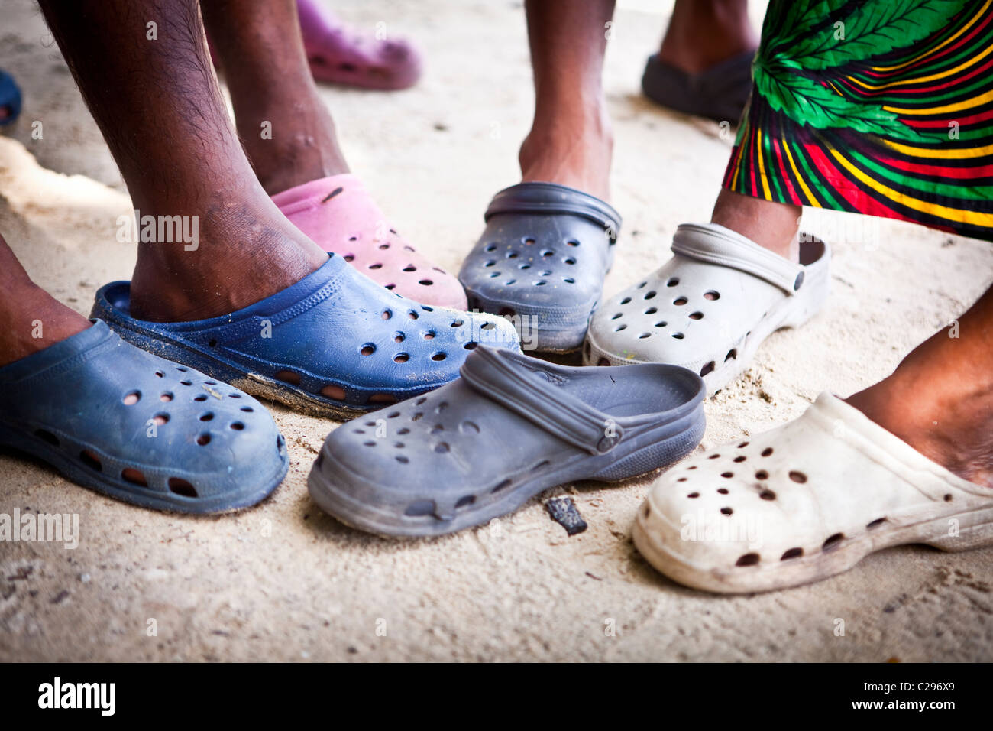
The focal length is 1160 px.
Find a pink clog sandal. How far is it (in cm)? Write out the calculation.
Location: (367, 238)
Opposite edges: (296, 187), (465, 308)
Apparent size = sqrt((465 - 296)^2 + (308 - 187)^2) = 208 px
Real size: about 15.3 cm
Depth = focal length * real size / apparent size = 1160 * 15.3 / 208 = 85.3 cm
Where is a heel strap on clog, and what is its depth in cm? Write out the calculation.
Location: (538, 399)
Opposite edges: (469, 357), (616, 445)
Apparent size = sqrt((616 - 469)^2 + (445 - 357)^2) = 171 px
Real size: about 9.8 cm
Depth = focal length * real size / apparent size = 1160 * 9.8 / 171 = 66.5 cm
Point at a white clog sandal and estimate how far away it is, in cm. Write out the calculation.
Location: (710, 303)
Opposite edges: (583, 347), (829, 261)
Apparent size = sqrt((829 - 583)^2 + (347 - 261)^2) = 261 px
Real size: about 18.2 cm
Depth = focal length * real size / apparent size = 1160 * 18.2 / 261 = 80.9 cm
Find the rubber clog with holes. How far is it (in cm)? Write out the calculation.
Location: (320, 341)
Opposite edges: (93, 314), (516, 344)
Apparent size = sqrt((516 - 93)^2 + (344 - 314)^2) = 424 px
Real size: about 27.3 cm
Depth = focal length * real size / apparent size = 1160 * 27.3 / 424 = 74.7 cm
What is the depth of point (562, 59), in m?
0.93
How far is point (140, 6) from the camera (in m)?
0.68
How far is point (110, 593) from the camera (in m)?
0.62
